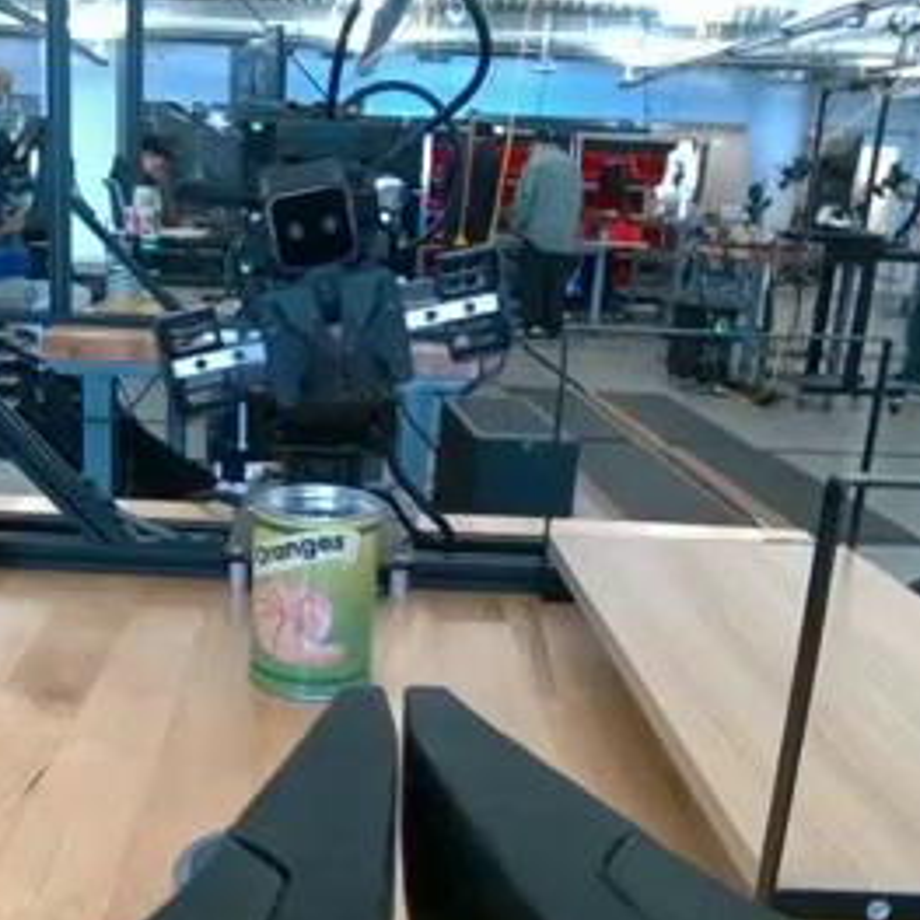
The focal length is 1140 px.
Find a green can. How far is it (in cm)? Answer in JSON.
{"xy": [316, 522], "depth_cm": 57.7}
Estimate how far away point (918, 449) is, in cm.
464.8
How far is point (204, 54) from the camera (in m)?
4.16
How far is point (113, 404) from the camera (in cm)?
207.4
